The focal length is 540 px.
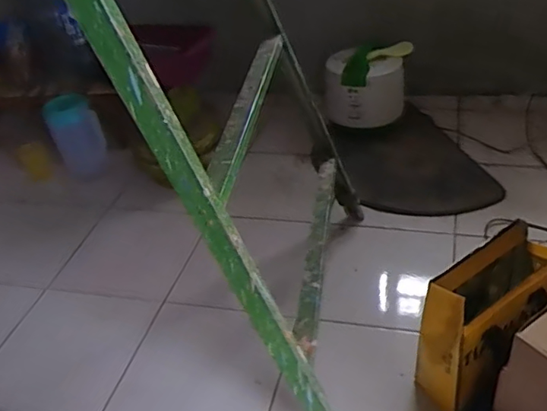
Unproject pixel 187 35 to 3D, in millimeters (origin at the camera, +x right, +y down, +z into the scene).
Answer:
(-211, -417, 1346)

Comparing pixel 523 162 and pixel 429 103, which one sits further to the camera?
pixel 429 103

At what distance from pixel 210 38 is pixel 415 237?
0.712m

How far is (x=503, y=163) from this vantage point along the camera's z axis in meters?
1.405

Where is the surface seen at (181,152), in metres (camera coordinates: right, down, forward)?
(-0.097, -0.056, 0.578)

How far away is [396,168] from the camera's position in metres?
1.457

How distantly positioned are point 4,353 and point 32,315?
0.102 meters

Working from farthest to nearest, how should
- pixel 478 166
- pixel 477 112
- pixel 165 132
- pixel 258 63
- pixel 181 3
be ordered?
pixel 477 112 → pixel 478 166 → pixel 181 3 → pixel 258 63 → pixel 165 132

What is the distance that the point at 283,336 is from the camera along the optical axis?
28.28 inches

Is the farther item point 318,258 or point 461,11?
point 461,11

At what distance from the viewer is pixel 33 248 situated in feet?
4.964

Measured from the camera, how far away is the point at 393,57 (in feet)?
4.979

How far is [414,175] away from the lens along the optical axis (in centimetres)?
143.0

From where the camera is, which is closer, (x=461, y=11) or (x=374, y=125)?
(x=374, y=125)

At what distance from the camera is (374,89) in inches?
58.16

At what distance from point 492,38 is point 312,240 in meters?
1.243

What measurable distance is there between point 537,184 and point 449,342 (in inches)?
28.07

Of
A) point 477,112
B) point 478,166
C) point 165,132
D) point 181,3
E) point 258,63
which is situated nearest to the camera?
point 165,132

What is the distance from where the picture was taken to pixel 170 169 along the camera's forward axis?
0.598 m

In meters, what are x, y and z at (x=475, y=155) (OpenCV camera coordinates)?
(0.555, -0.136, 1.455)

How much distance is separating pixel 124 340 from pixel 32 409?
0.672 feet

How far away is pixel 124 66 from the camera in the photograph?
21.26 inches

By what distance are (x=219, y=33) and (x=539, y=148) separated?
0.889m
